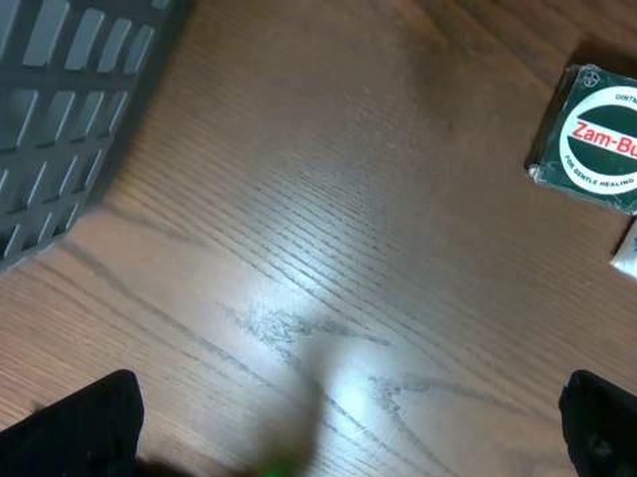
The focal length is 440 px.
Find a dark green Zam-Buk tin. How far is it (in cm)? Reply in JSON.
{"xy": [617, 122], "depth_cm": 22.6}
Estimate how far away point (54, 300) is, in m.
0.332
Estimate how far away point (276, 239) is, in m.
0.295
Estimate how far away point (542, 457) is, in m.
0.310
